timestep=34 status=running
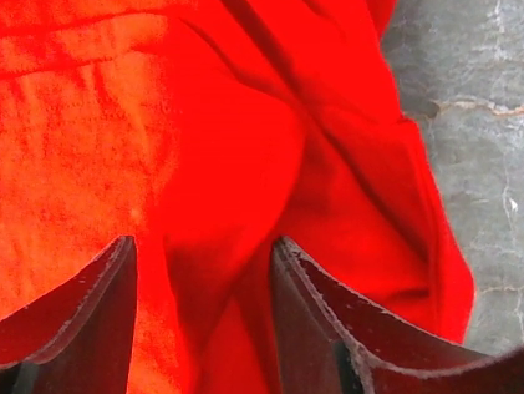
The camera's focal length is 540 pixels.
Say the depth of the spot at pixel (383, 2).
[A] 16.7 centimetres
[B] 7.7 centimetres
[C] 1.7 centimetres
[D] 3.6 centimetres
[A] 16.7 centimetres
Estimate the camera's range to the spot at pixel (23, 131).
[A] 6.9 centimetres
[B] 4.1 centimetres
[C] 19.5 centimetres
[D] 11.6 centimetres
[C] 19.5 centimetres
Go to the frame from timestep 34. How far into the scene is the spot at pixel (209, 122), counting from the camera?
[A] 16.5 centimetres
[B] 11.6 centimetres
[A] 16.5 centimetres
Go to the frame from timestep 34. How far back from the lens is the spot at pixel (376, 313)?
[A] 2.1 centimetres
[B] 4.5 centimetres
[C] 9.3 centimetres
[C] 9.3 centimetres
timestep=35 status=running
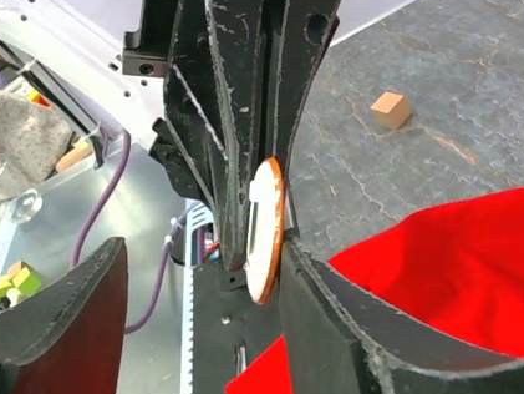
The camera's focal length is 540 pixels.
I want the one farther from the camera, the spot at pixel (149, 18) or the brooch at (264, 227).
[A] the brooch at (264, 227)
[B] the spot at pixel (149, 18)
[B] the spot at pixel (149, 18)
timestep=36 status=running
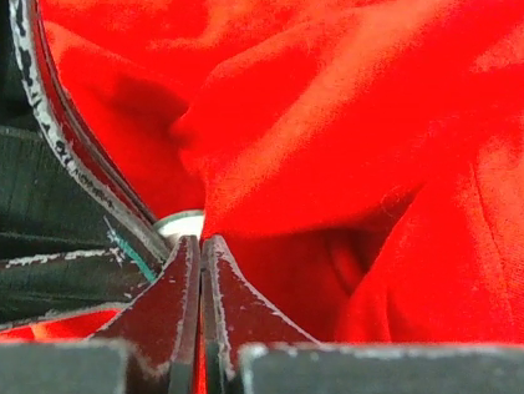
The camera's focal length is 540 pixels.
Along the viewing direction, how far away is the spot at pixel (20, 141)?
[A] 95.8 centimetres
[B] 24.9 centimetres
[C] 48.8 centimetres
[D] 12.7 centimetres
[D] 12.7 centimetres
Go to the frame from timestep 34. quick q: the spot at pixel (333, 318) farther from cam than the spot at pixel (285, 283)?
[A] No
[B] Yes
[A] No
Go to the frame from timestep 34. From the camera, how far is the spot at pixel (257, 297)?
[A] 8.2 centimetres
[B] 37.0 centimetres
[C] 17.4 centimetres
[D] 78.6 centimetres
[C] 17.4 centimetres
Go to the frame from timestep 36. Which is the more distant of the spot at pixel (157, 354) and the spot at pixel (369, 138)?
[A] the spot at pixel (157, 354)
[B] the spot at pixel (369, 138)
[B] the spot at pixel (369, 138)
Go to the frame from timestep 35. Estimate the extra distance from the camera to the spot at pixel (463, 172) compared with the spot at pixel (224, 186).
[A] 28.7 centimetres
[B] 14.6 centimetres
[A] 28.7 centimetres
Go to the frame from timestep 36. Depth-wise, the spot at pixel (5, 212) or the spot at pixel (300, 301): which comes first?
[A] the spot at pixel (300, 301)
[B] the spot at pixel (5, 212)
[B] the spot at pixel (5, 212)
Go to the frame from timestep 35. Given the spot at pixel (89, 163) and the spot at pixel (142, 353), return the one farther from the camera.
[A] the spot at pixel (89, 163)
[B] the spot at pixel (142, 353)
[A] the spot at pixel (89, 163)
